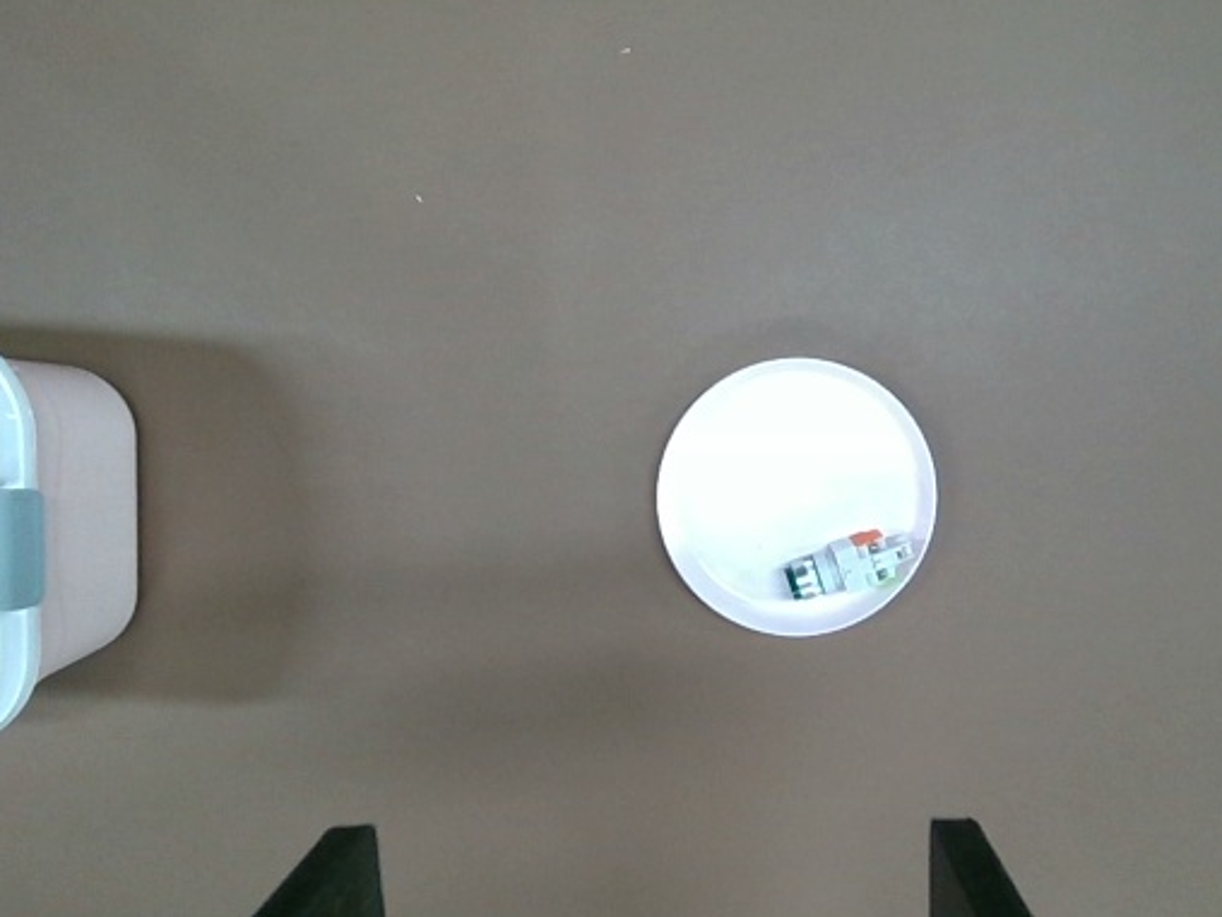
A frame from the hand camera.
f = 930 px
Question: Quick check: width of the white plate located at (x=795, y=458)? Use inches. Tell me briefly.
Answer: The real-world width of the white plate located at (x=795, y=458) is close to 7.3 inches.

